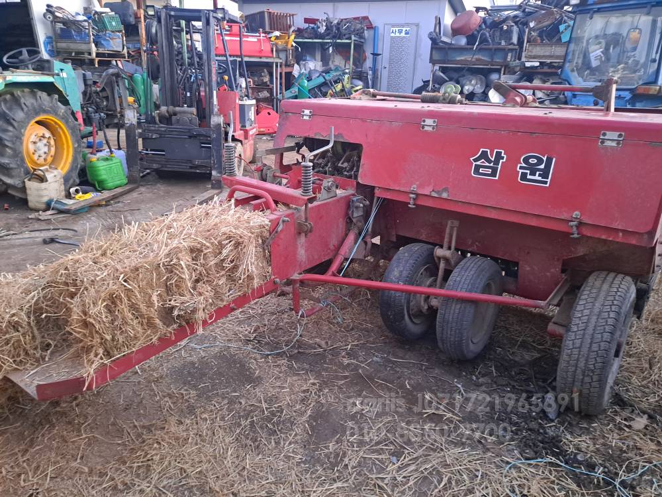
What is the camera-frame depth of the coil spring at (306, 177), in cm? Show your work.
Edges: (307, 161), (306, 196)
True size across the line of sight ≈ 15.3 cm
Apparent size = √((307 - 306)² + (196 - 161)²) = 35 px
Focal length ≈ 480 px
Depth = focal length × true size / apparent size = 480 × 15.3 / 35 = 209.8 cm
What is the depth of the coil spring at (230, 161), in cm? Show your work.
Edges: (228, 142), (230, 176)
True size across the line of sight ≈ 17.0 cm
Apparent size = √((230 - 228)² + (176 - 142)²) = 34 px
Depth = focal length × true size / apparent size = 480 × 17.0 / 34 = 240.0 cm
